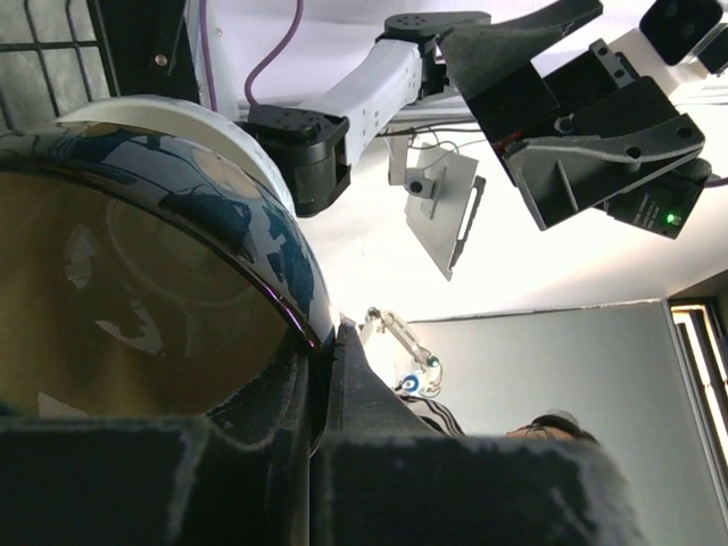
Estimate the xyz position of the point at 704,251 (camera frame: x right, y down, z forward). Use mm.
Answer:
(1499, -92, 2188)

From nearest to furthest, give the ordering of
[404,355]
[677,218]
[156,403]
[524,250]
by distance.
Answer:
[156,403]
[677,218]
[404,355]
[524,250]

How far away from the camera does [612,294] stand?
8.596ft

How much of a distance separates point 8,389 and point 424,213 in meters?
0.86

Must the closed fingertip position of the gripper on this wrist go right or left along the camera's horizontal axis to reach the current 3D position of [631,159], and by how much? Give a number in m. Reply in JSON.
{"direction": "right", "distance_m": 0.167}

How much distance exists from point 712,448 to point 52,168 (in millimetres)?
3231

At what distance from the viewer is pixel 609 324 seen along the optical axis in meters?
2.77

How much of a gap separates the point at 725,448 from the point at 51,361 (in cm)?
317.5

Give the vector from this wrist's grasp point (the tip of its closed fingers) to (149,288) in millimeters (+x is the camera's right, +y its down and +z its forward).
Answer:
(-63, -13, 16)

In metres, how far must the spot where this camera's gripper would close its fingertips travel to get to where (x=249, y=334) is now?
0.03

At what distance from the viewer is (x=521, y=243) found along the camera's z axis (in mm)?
1866

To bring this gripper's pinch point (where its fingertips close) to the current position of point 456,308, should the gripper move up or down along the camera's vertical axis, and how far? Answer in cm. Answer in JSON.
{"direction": "down", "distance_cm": 16.9}

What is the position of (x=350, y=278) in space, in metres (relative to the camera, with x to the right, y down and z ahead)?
(-0.055, 0.022, 2.031)

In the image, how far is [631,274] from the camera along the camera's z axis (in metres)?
2.37

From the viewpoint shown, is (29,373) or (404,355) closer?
(29,373)

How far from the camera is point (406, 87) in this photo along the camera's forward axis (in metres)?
0.55

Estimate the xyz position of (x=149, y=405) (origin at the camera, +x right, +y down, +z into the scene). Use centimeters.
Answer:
(-7.5, 4.6, 16.8)

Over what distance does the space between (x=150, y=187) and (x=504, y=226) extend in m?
1.70

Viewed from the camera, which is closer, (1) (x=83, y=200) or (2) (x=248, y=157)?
(1) (x=83, y=200)

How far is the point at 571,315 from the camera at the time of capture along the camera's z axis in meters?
2.79

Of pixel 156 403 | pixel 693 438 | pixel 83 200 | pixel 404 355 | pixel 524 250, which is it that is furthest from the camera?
pixel 693 438

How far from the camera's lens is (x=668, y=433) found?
2596 millimetres

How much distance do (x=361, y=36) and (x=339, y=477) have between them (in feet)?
2.38

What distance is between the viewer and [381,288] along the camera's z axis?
2.17 meters

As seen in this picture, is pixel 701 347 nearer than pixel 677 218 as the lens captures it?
No

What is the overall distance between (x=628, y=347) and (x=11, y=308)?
3.04 m

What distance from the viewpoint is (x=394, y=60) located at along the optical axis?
53.3cm
